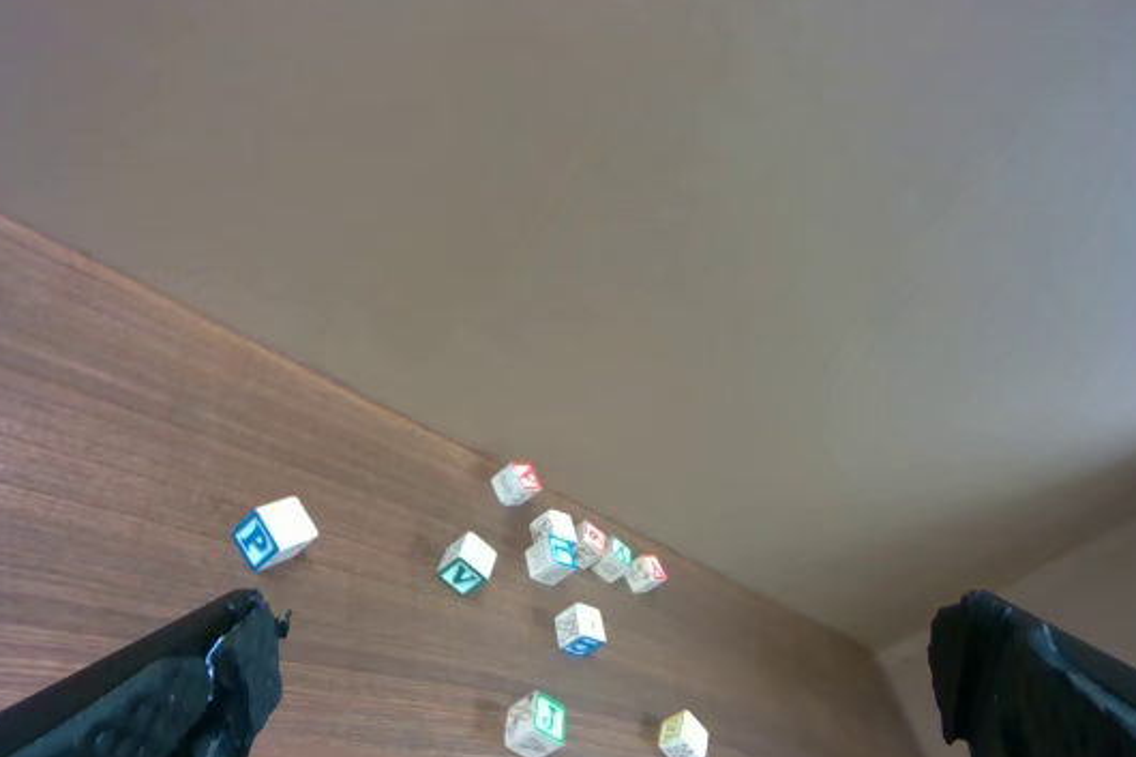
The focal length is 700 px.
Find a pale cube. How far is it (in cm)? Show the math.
Position in the image: (277, 530)
Edge pixels: (259, 506), (289, 558)
Apparent size = sqrt((289 - 259)**2 + (558 - 506)**2) = 60 px
Real size ~ 3.6 cm
Distance from the camera = focal length * real size / apparent size = 700 * 3.6 / 60 = 42.0 cm
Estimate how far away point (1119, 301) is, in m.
0.698
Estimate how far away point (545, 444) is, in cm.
67.6
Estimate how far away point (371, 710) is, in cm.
41.6
